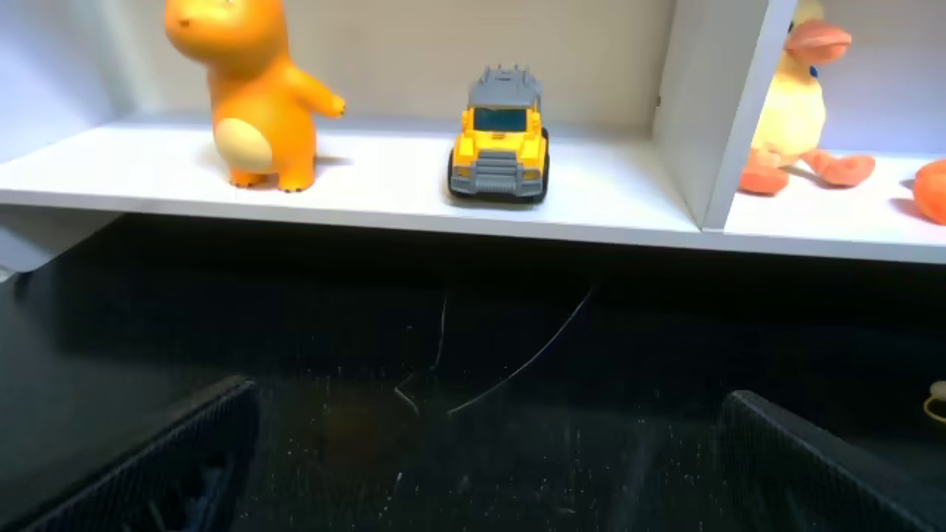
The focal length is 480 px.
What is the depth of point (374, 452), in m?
0.26
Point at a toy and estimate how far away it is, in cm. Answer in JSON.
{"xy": [497, 164], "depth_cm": 28.6}
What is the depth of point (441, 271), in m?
0.41
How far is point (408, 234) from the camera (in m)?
0.46
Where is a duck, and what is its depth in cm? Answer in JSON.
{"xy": [787, 139], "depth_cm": 31.8}
